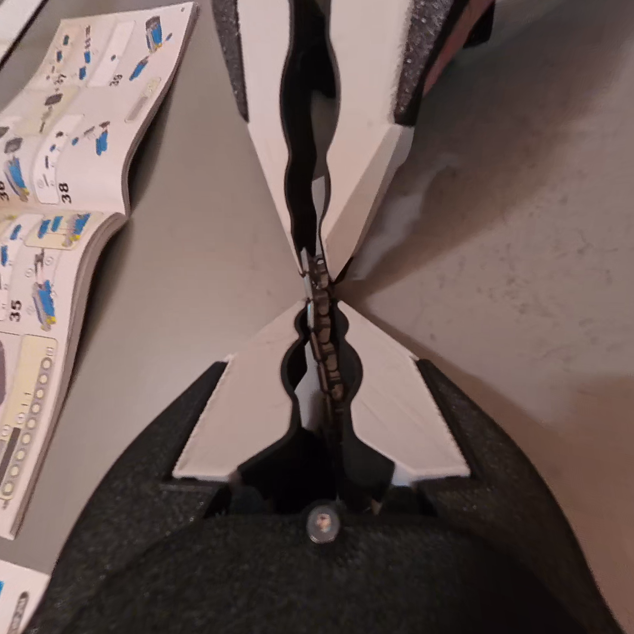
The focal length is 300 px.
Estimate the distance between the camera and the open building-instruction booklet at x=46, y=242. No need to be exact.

7 in

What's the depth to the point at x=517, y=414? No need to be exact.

5 in

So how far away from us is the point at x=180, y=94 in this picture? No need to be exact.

9 in

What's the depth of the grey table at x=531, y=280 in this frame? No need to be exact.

6 in

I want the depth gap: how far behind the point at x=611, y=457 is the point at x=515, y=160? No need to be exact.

2 in

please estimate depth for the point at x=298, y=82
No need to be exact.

4 in

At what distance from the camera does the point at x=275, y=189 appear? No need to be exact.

5 in

